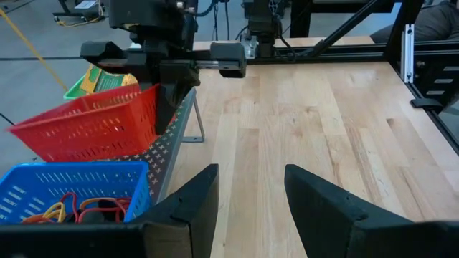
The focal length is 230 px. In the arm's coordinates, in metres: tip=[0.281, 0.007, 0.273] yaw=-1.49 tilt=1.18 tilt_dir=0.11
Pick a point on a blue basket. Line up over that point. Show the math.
Blue basket: at (67, 188)
Going straight down, the gripper lands: below the image
Gap right in the image ≈ -0.203 m
Gap up in the image ≈ 0.079 m
Image right, in the arm's axes = (cos(yaw), sin(yaw)) = (cos(-1.49), sin(-1.49)) = (0.081, -0.997)
Image up, in the arm's axes = (-sin(yaw), cos(yaw)) = (0.997, 0.081)
Move = gap right * image right + gap up * image up = -0.203 * (0.081, -0.997) + 0.079 * (0.997, 0.081) = (0.062, 0.209) m
Goal = tip + move = (0.281, 0.007) + (0.062, 0.209) = (0.343, 0.216) m
Length of the move = sqrt(0.062^2 + 0.209^2) = 0.218 m
Already lined up (within 0.02 m)? 0.218 >= 0.02, so no
